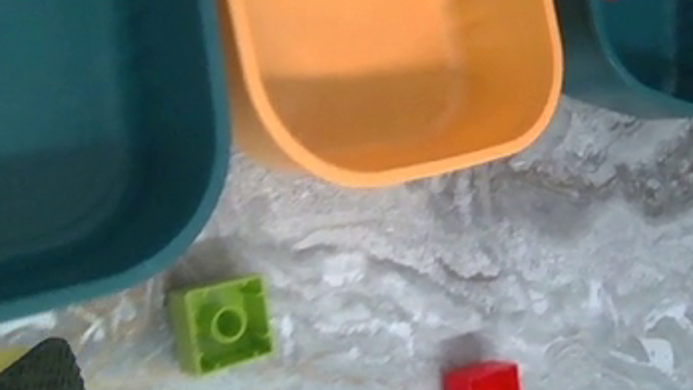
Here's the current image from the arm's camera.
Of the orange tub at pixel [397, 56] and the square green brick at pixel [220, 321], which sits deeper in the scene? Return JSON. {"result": "orange tub"}
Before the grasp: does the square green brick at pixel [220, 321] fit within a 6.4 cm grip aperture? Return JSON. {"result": true}
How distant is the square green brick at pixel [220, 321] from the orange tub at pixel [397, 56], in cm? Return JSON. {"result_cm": 15.2}
